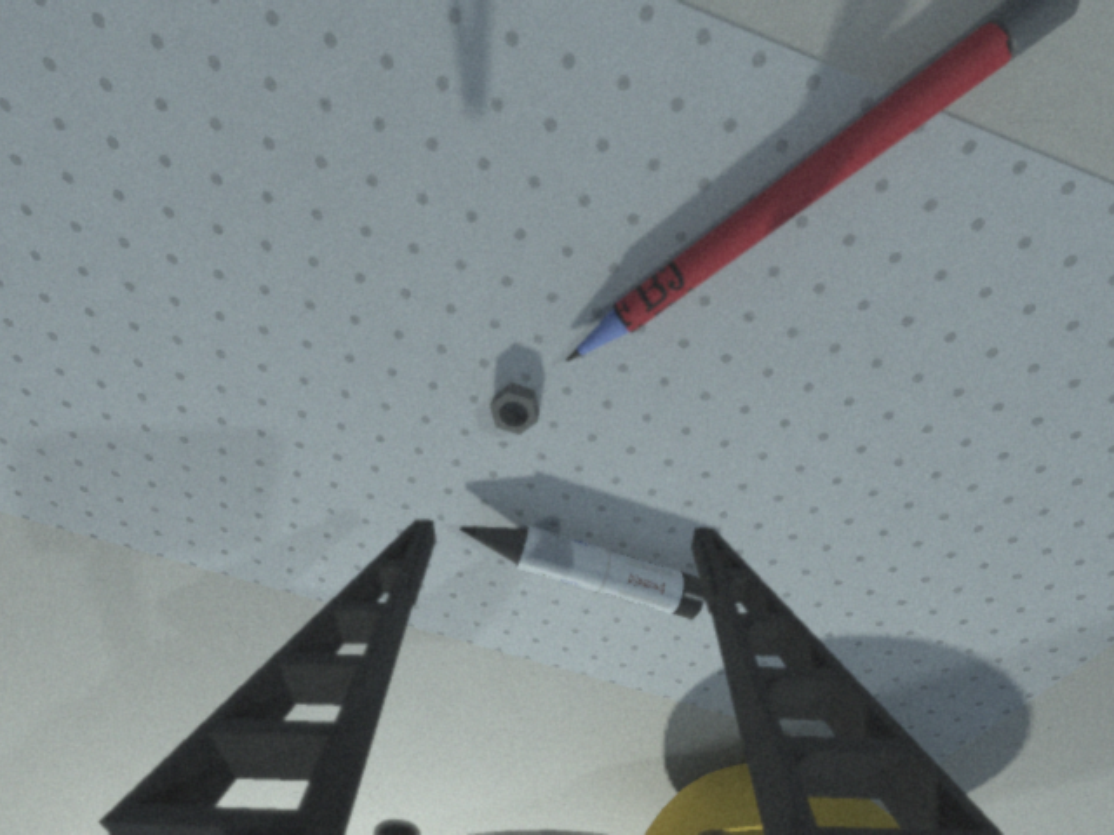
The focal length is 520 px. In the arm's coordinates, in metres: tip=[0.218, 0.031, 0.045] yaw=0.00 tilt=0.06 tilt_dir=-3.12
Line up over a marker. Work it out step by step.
Marker: at (594, 567)
Going straight down, the gripper lands at: (574, 436)
Gap right in the picture ~ 0.008 m
Gap up in the picture ~ -0.043 m
Picture right, in the arm's axes = (cos(yaw), sin(yaw)) = (cos(0.00), sin(0.00)) = (1.000, 0.000)
Picture up, in the arm's axes = (-sin(yaw), cos(yaw)) = (0.000, 1.000)
Move = gap right * picture right + gap up * picture up = 0.008 * (1.000, 0.000) + (-0.043) * (0.000, 1.000) = (0.008, -0.043) m
Goal = tip + move = (0.218, 0.031) + (0.008, -0.043) = (0.226, -0.012) m
Distance to move = sqrt(0.008**2 + (-0.043)**2) = 0.044 m
Lined up before the move (within 0.02 m)? 0.044 >= 0.02, so no
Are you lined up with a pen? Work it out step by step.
Pen: at (838, 160)
Going straight down, the gripper lands at: (574, 436)
Gap right in the picture ~ 0.054 m
Gap up in the picture ~ 0.080 m
Picture right, in the arm's axes = (cos(yaw), sin(yaw)) = (cos(0.00), sin(0.00)) = (1.000, 0.000)
Picture up, in the arm's axes = (-sin(yaw), cos(yaw)) = (0.000, 1.000)
Move = gap right * picture right + gap up * picture up = 0.054 * (1.000, 0.000) + 0.080 * (0.000, 1.000) = (0.054, 0.080) m
Goal = tip + move = (0.218, 0.031) + (0.054, 0.080) = (0.272, 0.111) m
Distance to move = sqrt(0.054**2 + 0.080**2) = 0.097 m
Lined up (within 0.02 m)? 0.097 >= 0.02, so no
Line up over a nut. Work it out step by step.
Nut: at (509, 418)
Going straight down, the gripper lands at: (574, 436)
Gap right in the picture ~ -0.020 m
Gap up in the picture ~ 0.007 m
Picture right, in the arm's axes = (cos(yaw), sin(yaw)) = (cos(0.00), sin(0.00)) = (1.000, 0.000)
Picture up, in the arm's axes = (-sin(yaw), cos(yaw)) = (0.000, 1.000)
Move = gap right * picture right + gap up * picture up = -0.020 * (1.000, 0.000) + 0.007 * (0.000, 1.000) = (-0.020, 0.007) m
Goal = tip + move = (0.218, 0.031) + (-0.020, 0.007) = (0.198, 0.038) m
Distance to move = sqrt((-0.020)**2 + 0.007**2) = 0.021 m
Lined up before the move (within 0.02 m)? 0.021 >= 0.02, so no
